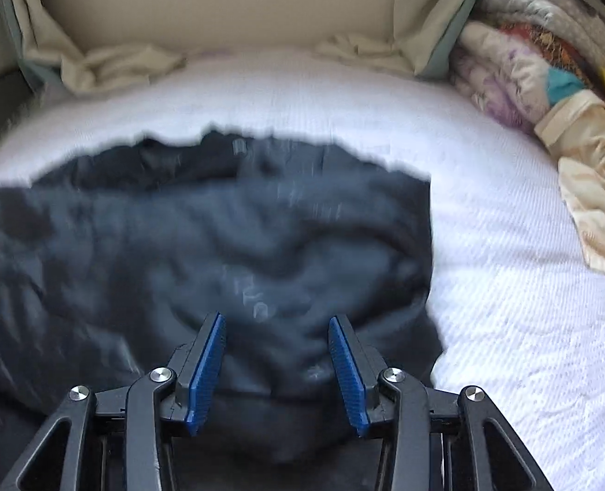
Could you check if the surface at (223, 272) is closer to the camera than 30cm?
yep
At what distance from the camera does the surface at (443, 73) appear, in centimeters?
51.6cm
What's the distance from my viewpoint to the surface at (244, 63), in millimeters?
576mm
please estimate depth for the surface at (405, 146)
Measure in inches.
13.0in
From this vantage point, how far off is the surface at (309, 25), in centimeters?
60.9cm
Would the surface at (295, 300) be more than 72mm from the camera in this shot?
yep
